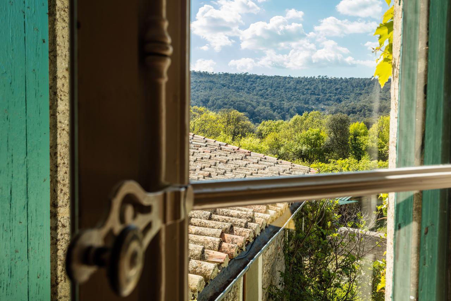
Prompt: So how far away from us is the metal window latch in this picture?
Response: Somewhere near 0.293 meters.

